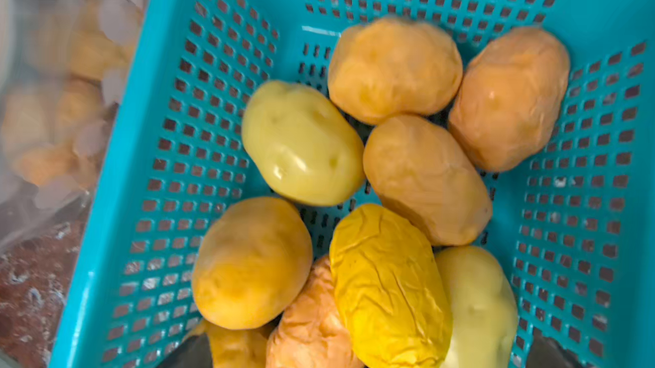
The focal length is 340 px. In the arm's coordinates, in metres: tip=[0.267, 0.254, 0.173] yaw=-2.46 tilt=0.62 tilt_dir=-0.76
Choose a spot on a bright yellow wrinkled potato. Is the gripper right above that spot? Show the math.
Bright yellow wrinkled potato: at (387, 294)
Going straight down, the gripper lands at: (381, 294)
Offset right in the picture ≈ 0.003 m
Offset up in the picture ≈ 0.000 m
Picture right, in the arm's axes = (cos(yaw), sin(yaw)) = (cos(-2.46), sin(-2.46)) = (-0.777, -0.630)
Picture up, in the arm's axes = (-sin(yaw), cos(yaw)) = (0.630, -0.777)
Move = offset right · picture right + offset up · picture up = 0.003 · (-0.777, -0.630) + 0.000 · (0.630, -0.777) = (-0.002, -0.002) m
Target = tip + move = (0.267, 0.254) + (-0.002, -0.002) = (0.265, 0.252) m
Length of the move = √((-0.002)² + (-0.002)²) = 0.003 m
Lined up (within 0.02 m)? 0.003 < 0.02, so yes
